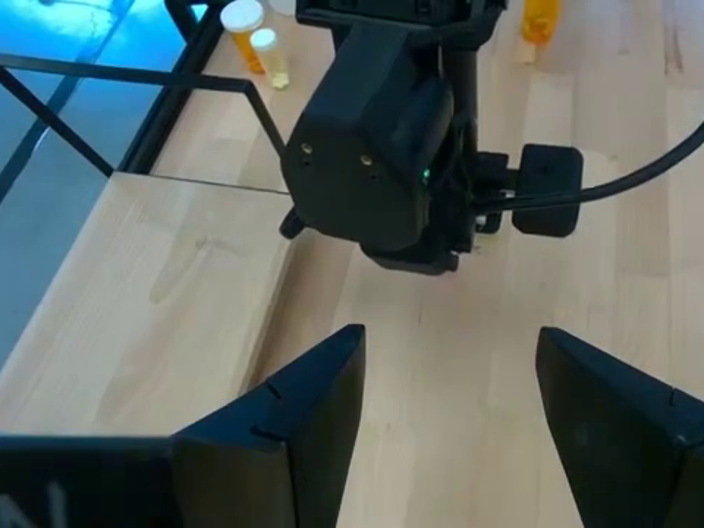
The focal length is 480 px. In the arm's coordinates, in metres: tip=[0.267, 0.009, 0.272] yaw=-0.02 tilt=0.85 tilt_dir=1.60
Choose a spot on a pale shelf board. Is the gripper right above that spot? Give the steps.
Pale shelf board: pixel (157, 279)
Spot straight below the gripper: (444, 472)
Error right in the picture: about -0.236 m
Error up in the picture: about 0.144 m
Picture right, in the arm's axes = (cos(yaw), sin(yaw)) = (cos(-0.02), sin(-0.02)) = (1.000, -0.020)
Picture up, in the arm's axes = (-sin(yaw), cos(yaw)) = (0.020, 1.000)
Move = error right * picture right + error up * picture up = -0.236 * (1.000, -0.020) + 0.144 * (0.020, 1.000) = (-0.233, 0.149) m
Goal = tip + move = (0.267, 0.009) + (-0.233, 0.149) = (0.034, 0.158) m
Length of the move = sqrt((-0.233)^2 + 0.149^2) = 0.277 m
Lined up (within 0.02 m)? 0.277 >= 0.02, so no
